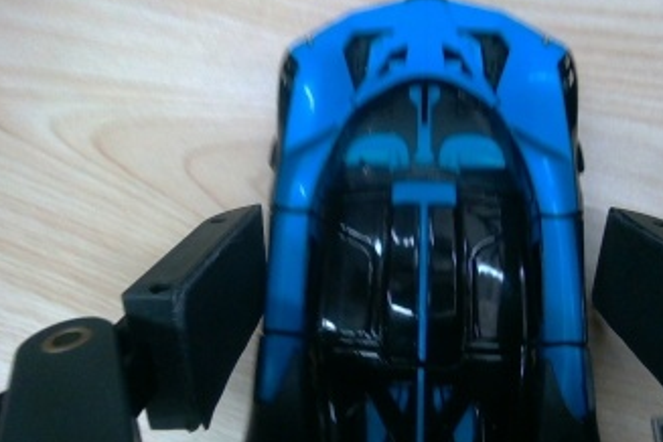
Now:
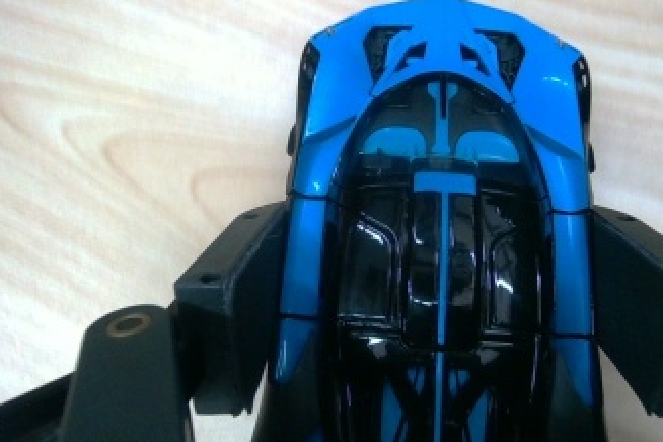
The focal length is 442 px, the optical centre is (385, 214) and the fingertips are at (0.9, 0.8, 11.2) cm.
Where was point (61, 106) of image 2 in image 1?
[47, 104]
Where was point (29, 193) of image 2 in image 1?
[20, 191]
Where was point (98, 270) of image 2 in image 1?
[97, 259]
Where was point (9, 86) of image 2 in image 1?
out of view
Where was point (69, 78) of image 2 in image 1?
[52, 76]
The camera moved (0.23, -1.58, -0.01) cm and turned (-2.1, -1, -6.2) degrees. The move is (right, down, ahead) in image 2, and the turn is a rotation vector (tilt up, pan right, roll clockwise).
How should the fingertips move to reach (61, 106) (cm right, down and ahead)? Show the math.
Same point in image 1: (47, 104)
Lens distortion: small
Without the rotation = (47, 104) rotated by (2.1, 1, 6.2) degrees = (70, 53)
Parallax in y = 53 - 106 = -53 px
Pixels from centre = 53 - 214 = -161 px
Depth = (focal length * move down - pixels from centre * move ahead) / parallax = (442 * (-1.58) - (-161) * (-0.01)) / (-53) = (-698.36 - 1.61) / (-53) = -699.97 / (-53) = 13.2 cm
Right of the camera = (x - centre x) * depth / focal length = (61 - 385) * 13.2 / 442 = -9.7 cm
Down from the camera = (y - centre y) * depth / focal length = (106 - 214) * 13.2 / 442 = -3.2 cm
From the fingertips = (right, down, depth) - fingertips = (-9.7, -3.2, 13.2) - (0.9, 0.8, 11.2) = (-10.6, -4.0, 2.0) cm
Is that point where the fingertips would close? no
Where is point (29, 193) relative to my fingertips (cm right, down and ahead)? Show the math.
Same point in image 1: (20, 191)
Lens distortion: small
Without the rotation = (20, 191) rotated by (2.1, 1, 6.2) degrees = (37, 137)
Parallax in y = 137 - 193 = -56 px
Pixels from centre = 137 - 214 = -77 px
Depth = (focal length * move down - pixels from centre * move ahead) / parallax = (442 * (-1.58) - (-77) * (-0.01)) / (-56) = (-698.36 - 0.77) / (-56) = -699.13 / (-56) = 12.5 cm
Right of the camera = (x - centre x) * depth / focal length = (29 - 385) * 12.5 / 442 = -10.1 cm
Down from the camera = (y - centre y) * depth / focal length = (193 - 214) * 12.5 / 442 = -0.6 cm
From the fingertips = (right, down, depth) - fingertips = (-10.1, -0.6, 12.5) - (0.9, 0.8, 11.2) = (-11.0, -1.4, 1.3) cm
Is that point where the fingertips would close? no
